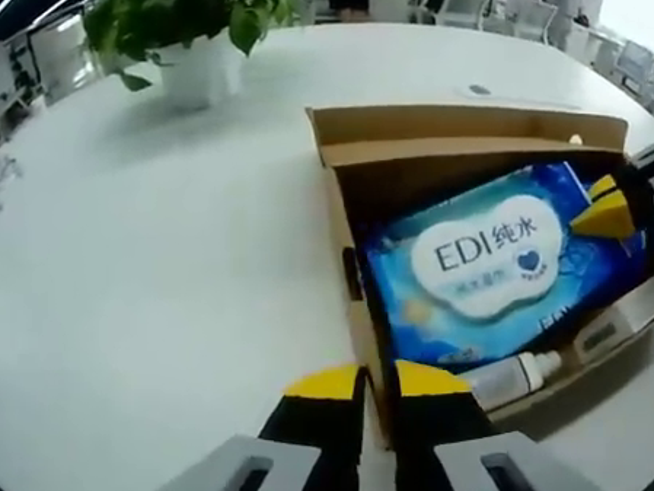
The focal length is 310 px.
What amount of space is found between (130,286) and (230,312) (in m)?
0.12

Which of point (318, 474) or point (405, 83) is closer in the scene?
point (318, 474)

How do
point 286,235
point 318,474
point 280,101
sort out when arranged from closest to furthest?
1. point 318,474
2. point 286,235
3. point 280,101

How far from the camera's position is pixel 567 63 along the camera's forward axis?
0.65 meters

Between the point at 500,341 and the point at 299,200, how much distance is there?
0.711 feet

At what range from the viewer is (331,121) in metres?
0.31

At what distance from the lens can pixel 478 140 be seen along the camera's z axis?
1.002 feet

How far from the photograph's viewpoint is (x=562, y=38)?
6.766 feet

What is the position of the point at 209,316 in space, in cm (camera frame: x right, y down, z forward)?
(-9.5, 5.6, 22.7)

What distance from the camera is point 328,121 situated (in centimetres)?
30.9

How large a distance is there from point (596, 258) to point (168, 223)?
37.5 centimetres

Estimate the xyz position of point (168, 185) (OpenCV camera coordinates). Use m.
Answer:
(-0.195, -0.068, 0.333)

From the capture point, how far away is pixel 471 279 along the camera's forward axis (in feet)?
0.57

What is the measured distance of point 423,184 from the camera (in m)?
0.20

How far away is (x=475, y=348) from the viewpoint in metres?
0.16

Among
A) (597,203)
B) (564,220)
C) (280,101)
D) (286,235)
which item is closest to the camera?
(597,203)

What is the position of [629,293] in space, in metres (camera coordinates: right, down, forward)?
(0.198, 0.037, 0.128)

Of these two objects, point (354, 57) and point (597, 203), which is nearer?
point (597, 203)

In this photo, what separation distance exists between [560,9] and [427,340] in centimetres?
384.6

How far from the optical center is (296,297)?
0.764 ft

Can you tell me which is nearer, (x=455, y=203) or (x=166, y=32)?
(x=455, y=203)

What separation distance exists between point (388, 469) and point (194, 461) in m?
0.13

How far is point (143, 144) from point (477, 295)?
1.608ft
